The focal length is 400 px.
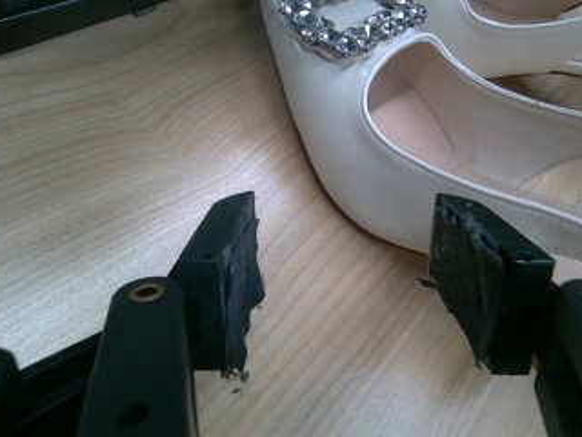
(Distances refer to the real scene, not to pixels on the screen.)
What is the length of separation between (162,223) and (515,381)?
0.158m

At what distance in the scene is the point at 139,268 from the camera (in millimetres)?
130

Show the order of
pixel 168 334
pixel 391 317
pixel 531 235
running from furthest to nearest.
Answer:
pixel 391 317 > pixel 531 235 > pixel 168 334

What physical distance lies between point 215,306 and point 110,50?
0.130 m

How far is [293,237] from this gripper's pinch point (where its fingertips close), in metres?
0.045

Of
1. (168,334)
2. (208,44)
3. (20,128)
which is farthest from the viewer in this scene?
(208,44)

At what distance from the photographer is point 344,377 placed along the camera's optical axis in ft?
0.458

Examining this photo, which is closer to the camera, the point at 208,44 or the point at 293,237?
the point at 293,237

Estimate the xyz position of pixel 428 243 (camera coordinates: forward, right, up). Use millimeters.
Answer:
(142, 50, -9)

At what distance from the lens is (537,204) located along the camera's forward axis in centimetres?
11.0

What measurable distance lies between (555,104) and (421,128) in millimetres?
140

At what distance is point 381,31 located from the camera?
14.9 cm

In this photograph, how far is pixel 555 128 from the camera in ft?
0.481

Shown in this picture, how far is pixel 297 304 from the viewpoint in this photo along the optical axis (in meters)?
0.144

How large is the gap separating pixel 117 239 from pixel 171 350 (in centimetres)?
8.5

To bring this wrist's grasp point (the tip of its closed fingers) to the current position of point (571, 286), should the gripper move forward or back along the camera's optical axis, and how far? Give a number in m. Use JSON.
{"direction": "back", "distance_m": 0.043}

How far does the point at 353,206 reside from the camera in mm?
154

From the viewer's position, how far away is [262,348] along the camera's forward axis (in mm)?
134

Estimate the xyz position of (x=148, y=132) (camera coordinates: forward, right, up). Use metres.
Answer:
(0.150, -0.053, 0.032)

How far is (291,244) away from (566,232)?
0.293 ft

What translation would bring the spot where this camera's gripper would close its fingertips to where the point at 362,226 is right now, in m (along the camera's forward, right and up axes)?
(0.047, 0.015, -0.001)

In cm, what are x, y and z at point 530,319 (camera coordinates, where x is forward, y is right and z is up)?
(7.3, 4.6, -1.9)

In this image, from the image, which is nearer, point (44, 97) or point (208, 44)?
point (44, 97)

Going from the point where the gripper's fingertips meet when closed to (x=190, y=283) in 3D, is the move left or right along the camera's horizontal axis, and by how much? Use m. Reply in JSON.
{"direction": "left", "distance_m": 0.033}

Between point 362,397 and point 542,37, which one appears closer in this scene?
point 362,397

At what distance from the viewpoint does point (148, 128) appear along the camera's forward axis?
5.92 inches
